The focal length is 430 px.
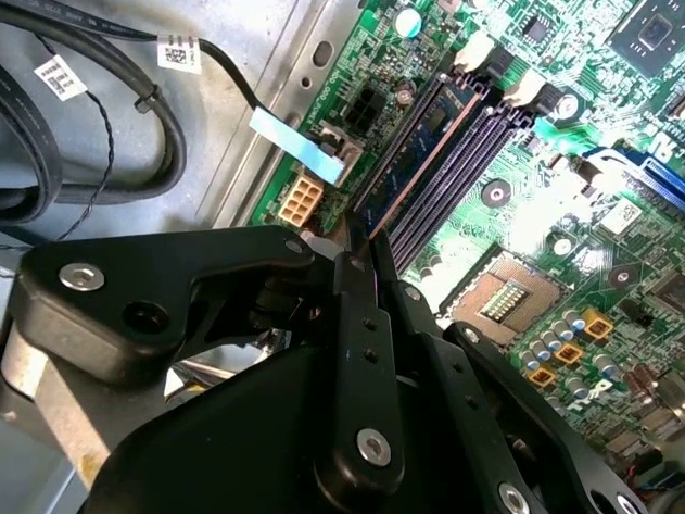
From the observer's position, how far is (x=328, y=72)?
15.7 centimetres

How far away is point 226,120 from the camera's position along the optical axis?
17.1 centimetres

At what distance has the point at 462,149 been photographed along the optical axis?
0.157m

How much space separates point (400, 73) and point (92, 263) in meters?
0.118

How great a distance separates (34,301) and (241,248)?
0.043 meters

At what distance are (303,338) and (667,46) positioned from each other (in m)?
0.156

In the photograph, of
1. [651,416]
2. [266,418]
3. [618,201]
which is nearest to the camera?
[266,418]

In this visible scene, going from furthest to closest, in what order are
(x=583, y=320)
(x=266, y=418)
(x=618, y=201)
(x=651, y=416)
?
(x=651, y=416) → (x=583, y=320) → (x=618, y=201) → (x=266, y=418)

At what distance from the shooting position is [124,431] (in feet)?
0.203

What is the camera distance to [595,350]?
0.697ft

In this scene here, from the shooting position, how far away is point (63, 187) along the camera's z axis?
16.7cm

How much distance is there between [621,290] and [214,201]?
188 mm

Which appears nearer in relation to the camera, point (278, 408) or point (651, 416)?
point (278, 408)

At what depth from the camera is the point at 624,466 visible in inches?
9.30

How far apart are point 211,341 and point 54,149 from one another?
0.349 feet

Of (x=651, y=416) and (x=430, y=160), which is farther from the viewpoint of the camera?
(x=651, y=416)

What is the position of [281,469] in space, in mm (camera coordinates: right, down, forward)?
(-9, 31, 62)

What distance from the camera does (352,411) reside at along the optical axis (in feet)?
0.222

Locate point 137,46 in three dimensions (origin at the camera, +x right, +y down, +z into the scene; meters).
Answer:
(-0.074, -0.076, 0.153)

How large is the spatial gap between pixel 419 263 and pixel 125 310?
0.138 m

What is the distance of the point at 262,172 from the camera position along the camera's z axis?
17.7cm

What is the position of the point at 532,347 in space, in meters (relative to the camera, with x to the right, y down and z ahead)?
(0.093, 0.044, 0.210)

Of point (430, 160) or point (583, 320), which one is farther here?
point (583, 320)
